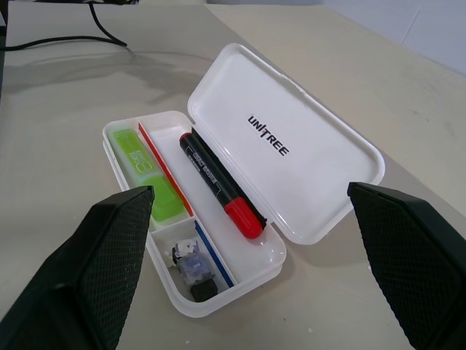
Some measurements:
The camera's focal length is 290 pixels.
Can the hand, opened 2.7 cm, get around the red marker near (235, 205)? yes
